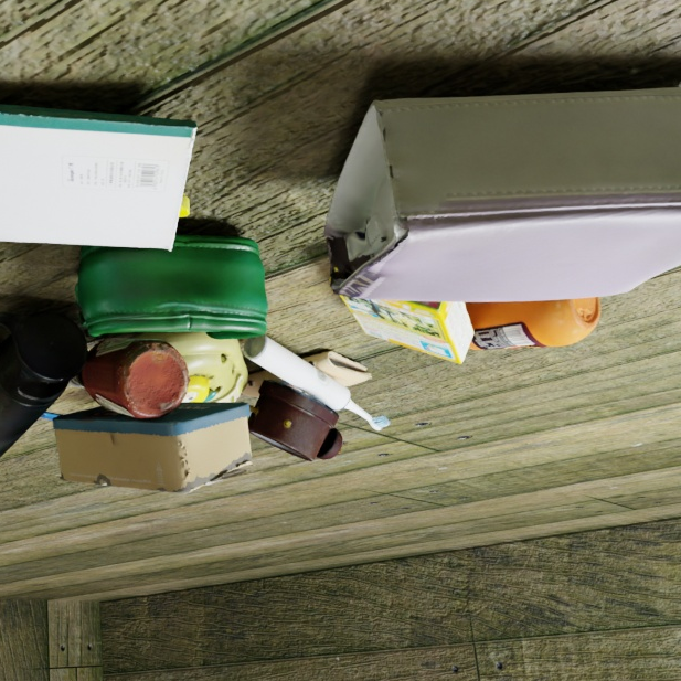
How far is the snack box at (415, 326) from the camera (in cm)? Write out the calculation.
Opposite edges: (359, 326), (474, 331)
True span across the view ≈ 8.8 cm
Span in pixels = sqrt((474 - 359)^2 + (331 - 326)^2) = 115 px
Focal length ≈ 1010 px
Depth = focal length * true span / span in pixels = 1010 * 8.8 / 115 = 77.3 cm
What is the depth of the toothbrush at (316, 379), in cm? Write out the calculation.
Opposite edges: (246, 340), (383, 428)
True span across the view ≈ 15.8 cm
Span in pixels = sqrt((383 - 246)^2 + (428 - 340)^2) = 163 px
Depth = focal length * true span / span in pixels = 1010 * 15.8 / 163 = 97.9 cm
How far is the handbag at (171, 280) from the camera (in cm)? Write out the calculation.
Opposite edges: (76, 285), (265, 287)
True span across the view ≈ 13.4 cm
Span in pixels = sqrt((265 - 76)^2 + (287 - 285)^2) = 189 px
Depth = focal length * true span / span in pixels = 1010 * 13.4 / 189 = 71.6 cm
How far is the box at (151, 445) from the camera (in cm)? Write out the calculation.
Opposite edges: (57, 454), (250, 444)
True span across the view ≈ 15.6 cm
Span in pixels = sqrt((250 - 57)^2 + (454 - 444)^2) = 193 px
Depth = focal length * true span / span in pixels = 1010 * 15.6 / 193 = 81.6 cm
